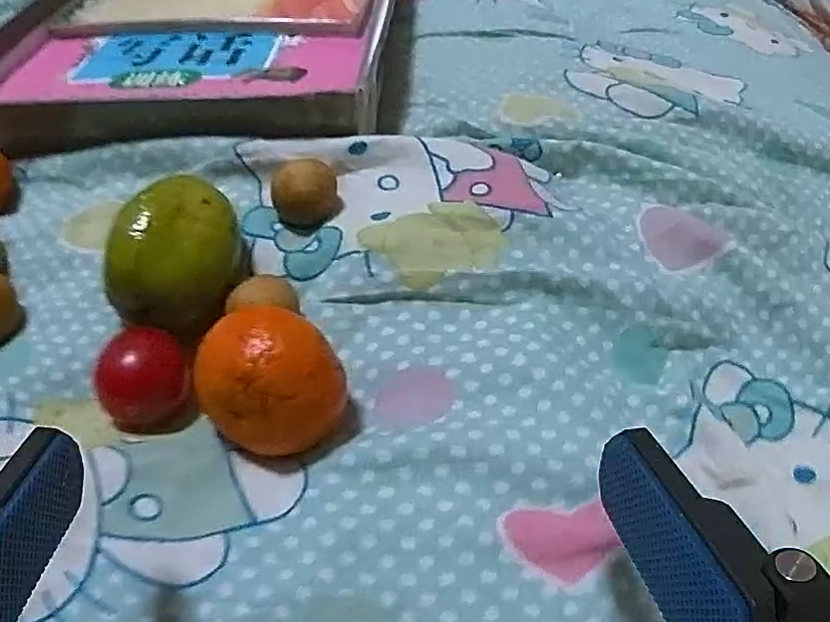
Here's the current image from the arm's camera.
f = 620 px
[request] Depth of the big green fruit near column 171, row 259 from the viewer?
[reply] ~178mm
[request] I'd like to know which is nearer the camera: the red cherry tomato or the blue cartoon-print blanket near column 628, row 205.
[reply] the red cherry tomato
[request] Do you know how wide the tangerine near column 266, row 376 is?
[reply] ~37mm
